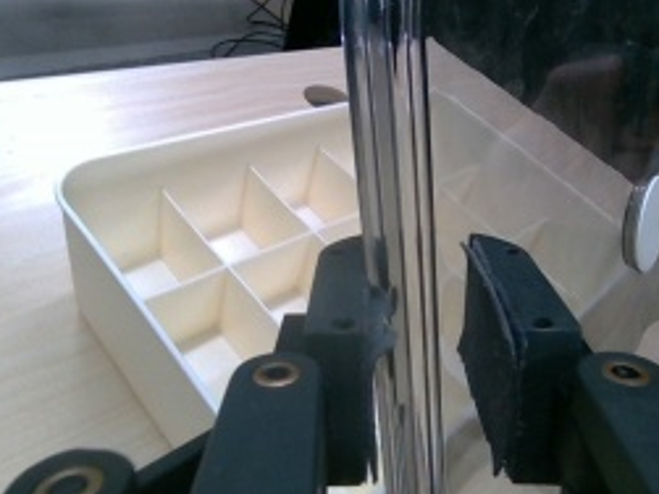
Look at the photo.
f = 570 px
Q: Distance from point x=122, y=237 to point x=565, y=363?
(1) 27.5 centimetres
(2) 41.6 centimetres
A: 1
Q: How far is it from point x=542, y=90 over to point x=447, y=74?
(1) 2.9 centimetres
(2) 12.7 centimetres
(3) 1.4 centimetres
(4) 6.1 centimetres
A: 4
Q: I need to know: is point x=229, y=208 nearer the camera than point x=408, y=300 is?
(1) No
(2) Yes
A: 1
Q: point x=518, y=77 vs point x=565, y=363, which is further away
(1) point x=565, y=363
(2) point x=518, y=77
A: 2
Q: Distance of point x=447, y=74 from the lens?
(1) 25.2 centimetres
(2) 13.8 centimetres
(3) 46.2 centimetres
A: 2
